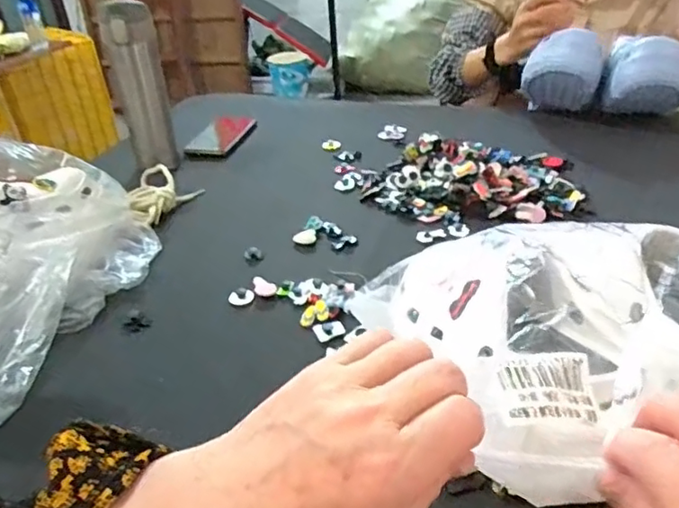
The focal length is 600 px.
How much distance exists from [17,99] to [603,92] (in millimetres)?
2140

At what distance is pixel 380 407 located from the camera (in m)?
0.216

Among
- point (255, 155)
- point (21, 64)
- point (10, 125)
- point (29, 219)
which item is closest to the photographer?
point (29, 219)

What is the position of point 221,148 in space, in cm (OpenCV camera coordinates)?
(-18.6, -16.5, 96.0)

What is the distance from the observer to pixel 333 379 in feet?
0.769

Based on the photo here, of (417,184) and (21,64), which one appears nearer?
(417,184)

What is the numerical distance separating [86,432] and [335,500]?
0.107 m

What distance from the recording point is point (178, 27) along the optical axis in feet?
8.700

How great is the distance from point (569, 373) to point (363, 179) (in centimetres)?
54.9

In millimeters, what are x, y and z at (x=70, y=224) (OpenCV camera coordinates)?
(-284, -31, 642)

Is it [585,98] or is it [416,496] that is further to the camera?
[585,98]

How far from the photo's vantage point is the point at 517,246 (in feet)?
1.361

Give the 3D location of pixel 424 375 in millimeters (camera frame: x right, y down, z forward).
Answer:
(33, 47, 230)

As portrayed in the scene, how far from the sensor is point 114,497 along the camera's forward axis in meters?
0.223

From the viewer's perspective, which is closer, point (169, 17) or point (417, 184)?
point (417, 184)

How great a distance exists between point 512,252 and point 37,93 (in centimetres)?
242.1

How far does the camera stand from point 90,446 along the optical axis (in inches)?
9.29

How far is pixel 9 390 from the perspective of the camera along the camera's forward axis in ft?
1.719

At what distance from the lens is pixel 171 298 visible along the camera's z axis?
62.2 cm

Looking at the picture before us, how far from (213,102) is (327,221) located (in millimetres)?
465

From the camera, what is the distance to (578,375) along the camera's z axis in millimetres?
301

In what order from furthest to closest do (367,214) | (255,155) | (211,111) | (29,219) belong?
(211,111), (255,155), (367,214), (29,219)

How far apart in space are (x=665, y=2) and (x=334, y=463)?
130.8 centimetres
